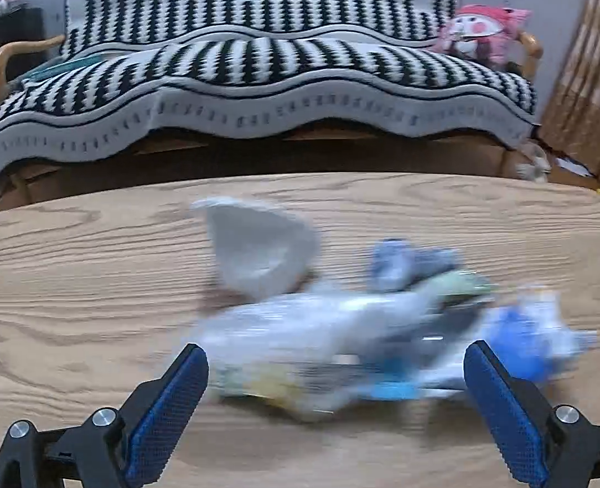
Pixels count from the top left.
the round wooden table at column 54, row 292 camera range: 8.7 inches.
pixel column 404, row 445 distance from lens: 6.0 inches.
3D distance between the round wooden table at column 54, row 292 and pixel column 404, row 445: 10.7 inches.
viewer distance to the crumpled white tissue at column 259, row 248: 7.7 inches.
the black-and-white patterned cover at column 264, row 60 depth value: 27.8 inches.
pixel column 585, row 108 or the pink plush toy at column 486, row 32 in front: The pink plush toy at column 486, row 32.
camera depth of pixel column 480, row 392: 3.5 inches.
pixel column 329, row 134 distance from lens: 31.5 inches.
